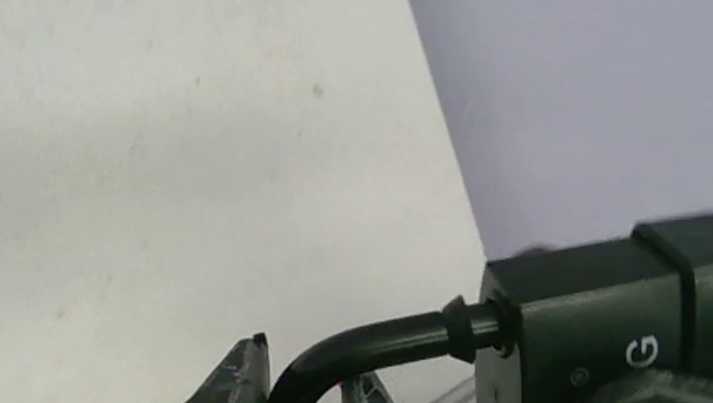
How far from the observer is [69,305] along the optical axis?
0.47 metres

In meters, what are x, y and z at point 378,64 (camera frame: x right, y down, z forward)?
(0.022, -0.138, 0.757)

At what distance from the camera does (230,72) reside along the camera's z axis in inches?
24.16

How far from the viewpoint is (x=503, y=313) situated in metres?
0.14

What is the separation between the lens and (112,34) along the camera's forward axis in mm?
543

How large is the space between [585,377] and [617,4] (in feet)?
2.19

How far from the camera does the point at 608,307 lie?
0.15 metres

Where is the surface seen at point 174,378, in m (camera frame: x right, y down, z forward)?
(-0.132, 0.128, 0.508)

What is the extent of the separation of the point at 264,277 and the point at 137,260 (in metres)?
0.11

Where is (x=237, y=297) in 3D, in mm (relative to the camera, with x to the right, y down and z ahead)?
(-95, 76, 565)

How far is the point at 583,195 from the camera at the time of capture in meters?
0.79

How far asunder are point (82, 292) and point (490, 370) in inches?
15.24

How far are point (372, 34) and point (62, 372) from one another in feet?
1.52

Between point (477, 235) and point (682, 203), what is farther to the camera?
point (477, 235)

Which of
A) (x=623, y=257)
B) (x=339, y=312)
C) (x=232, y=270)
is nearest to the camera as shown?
(x=623, y=257)

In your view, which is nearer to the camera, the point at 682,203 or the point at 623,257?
the point at 623,257

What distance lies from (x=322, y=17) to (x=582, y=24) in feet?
0.87

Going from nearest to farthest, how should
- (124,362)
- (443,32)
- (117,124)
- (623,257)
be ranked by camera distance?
(623,257), (124,362), (117,124), (443,32)

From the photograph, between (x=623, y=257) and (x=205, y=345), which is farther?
(x=205, y=345)

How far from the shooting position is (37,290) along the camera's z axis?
45.4 cm

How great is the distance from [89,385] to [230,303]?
130 millimetres

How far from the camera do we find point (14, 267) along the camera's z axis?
44.8cm

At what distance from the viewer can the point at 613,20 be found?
74.2 cm
